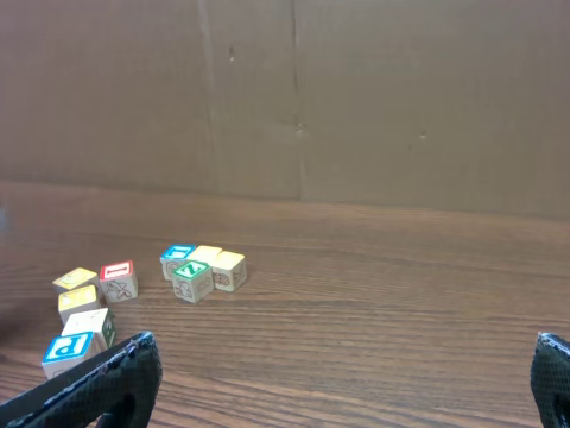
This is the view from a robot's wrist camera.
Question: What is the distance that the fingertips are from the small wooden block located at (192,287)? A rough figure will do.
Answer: 34 centimeters

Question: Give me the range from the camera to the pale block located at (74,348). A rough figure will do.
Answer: 30 centimeters

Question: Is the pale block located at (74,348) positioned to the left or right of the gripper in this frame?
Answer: left

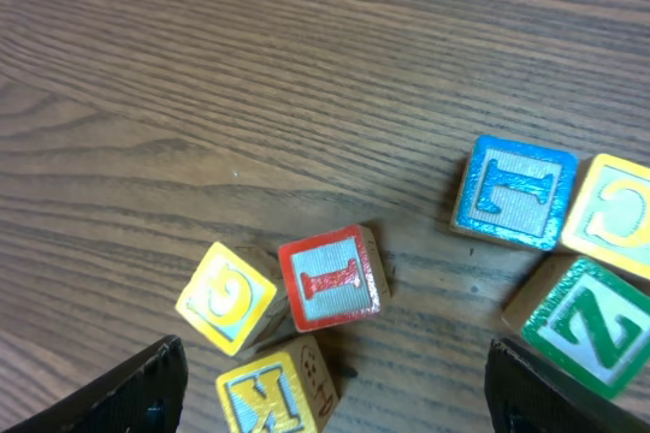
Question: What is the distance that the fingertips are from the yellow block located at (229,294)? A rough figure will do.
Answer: 6 centimeters

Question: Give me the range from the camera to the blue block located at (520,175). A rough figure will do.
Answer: 12 centimeters

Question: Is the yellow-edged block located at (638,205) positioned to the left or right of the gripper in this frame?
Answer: right

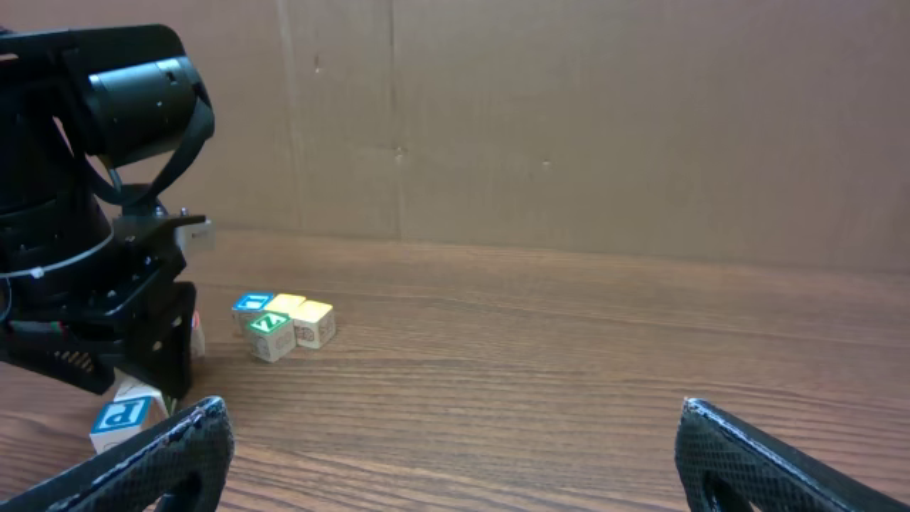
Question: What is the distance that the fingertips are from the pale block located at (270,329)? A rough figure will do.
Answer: 34 centimeters

